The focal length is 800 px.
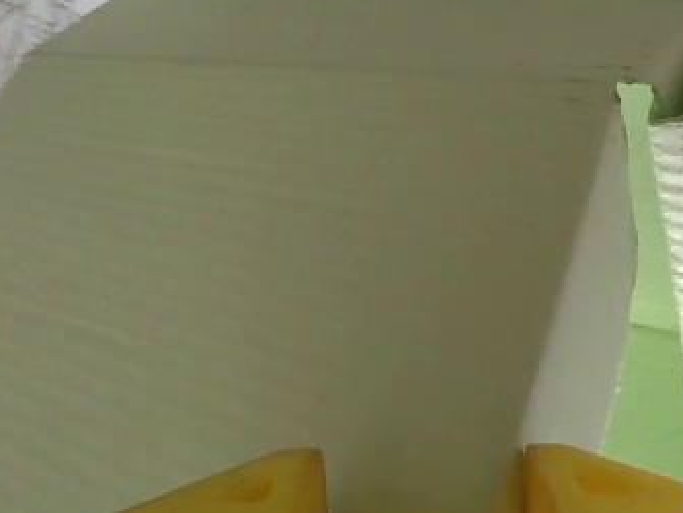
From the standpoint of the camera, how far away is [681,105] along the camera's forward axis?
114 millimetres

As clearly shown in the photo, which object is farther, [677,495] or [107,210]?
[107,210]

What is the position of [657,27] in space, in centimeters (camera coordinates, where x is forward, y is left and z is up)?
(11.5, -4.8, 3.5)

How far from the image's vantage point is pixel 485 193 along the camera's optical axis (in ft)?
0.36

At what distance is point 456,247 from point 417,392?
2.0 cm

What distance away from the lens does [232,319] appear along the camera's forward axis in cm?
12.3

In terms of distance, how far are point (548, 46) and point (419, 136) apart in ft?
0.08

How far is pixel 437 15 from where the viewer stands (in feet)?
0.46

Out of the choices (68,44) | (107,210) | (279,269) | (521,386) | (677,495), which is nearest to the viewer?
(677,495)

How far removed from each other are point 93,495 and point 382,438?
4.9 cm

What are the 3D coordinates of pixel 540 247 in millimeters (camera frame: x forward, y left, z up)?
(103, -26, 1)

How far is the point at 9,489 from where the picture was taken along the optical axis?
0.13 metres

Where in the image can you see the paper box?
(265, 243)

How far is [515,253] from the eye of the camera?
0.10 meters

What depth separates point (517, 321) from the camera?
0.10 m

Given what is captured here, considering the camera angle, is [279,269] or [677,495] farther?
[279,269]

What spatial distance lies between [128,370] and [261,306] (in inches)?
1.00

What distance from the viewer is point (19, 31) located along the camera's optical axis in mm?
276
